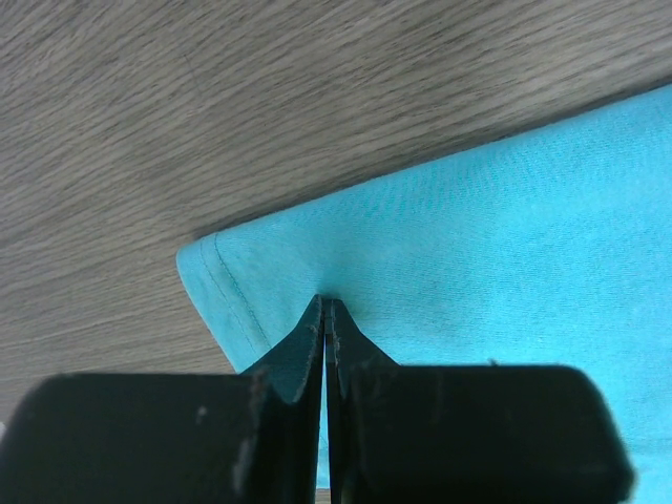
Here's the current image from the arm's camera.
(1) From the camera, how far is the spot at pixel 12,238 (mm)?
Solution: Roughly 189 millimetres
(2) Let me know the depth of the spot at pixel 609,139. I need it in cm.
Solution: Roughly 10.4 centimetres
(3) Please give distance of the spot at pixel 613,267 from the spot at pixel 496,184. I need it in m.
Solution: Roughly 0.043 metres
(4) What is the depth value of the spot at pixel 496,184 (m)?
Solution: Roughly 0.117 metres
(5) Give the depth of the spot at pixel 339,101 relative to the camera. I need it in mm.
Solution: Roughly 120 millimetres
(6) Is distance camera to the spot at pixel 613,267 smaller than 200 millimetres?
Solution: Yes
